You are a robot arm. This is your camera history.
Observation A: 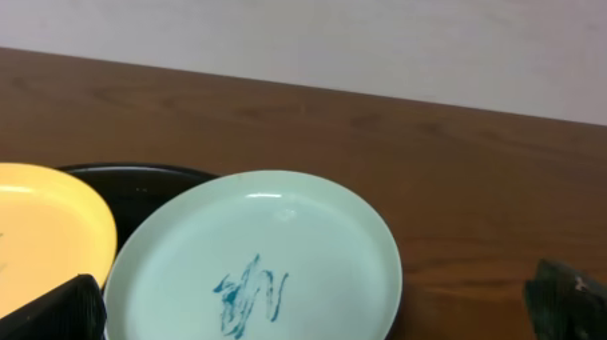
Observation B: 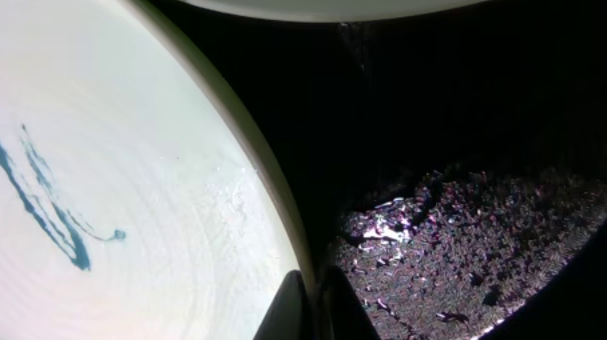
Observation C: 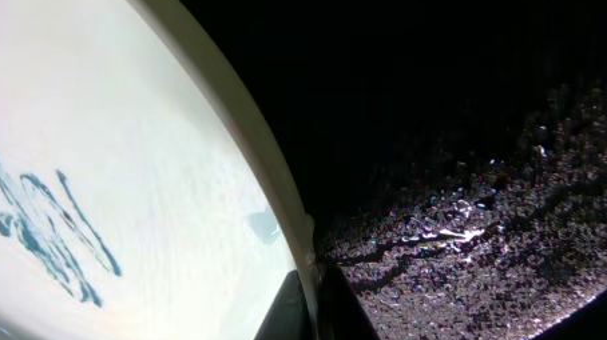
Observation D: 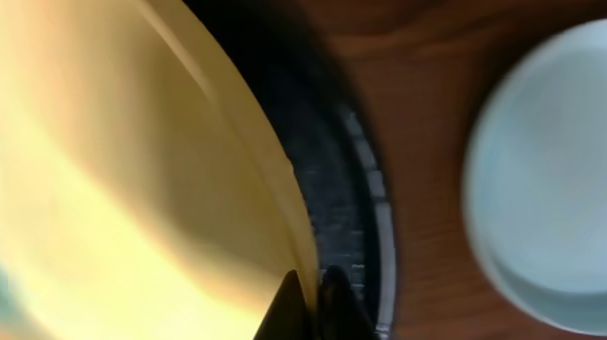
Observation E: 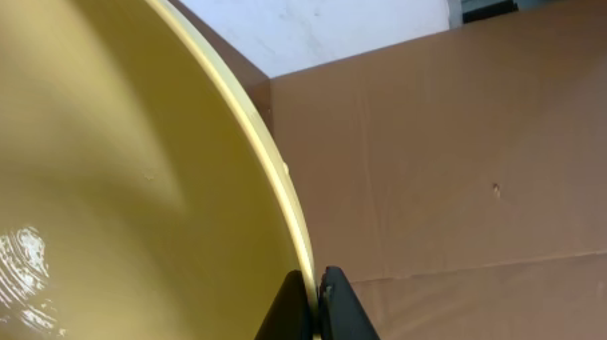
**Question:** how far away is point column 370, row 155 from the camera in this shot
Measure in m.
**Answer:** 0.738 m

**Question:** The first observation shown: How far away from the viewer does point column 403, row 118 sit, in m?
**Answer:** 0.558 m

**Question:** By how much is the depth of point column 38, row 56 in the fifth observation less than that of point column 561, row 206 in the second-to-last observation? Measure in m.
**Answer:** 0.146 m

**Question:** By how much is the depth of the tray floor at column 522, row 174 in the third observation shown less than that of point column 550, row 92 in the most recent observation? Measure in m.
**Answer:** 0.571 m

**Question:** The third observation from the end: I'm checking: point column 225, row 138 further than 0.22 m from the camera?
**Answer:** No

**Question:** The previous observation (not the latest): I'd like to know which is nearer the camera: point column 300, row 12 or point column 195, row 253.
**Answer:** Point column 195, row 253

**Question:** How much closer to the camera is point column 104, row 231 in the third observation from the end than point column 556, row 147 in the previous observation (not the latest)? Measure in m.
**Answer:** 0.145 m

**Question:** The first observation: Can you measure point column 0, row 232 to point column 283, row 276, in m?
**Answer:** 0.199 m

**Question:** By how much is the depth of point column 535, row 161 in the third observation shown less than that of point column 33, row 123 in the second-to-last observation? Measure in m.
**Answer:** 0.046 m

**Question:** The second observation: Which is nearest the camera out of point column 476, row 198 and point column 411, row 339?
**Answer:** Point column 476, row 198

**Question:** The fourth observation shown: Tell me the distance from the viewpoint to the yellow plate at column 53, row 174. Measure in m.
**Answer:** 0.134 m

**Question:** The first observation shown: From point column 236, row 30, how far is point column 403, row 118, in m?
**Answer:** 0.251 m

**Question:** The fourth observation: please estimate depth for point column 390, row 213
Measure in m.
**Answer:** 0.257 m

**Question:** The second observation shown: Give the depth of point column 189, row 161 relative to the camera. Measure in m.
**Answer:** 0.102 m

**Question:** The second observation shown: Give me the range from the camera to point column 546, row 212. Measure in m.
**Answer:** 0.099 m

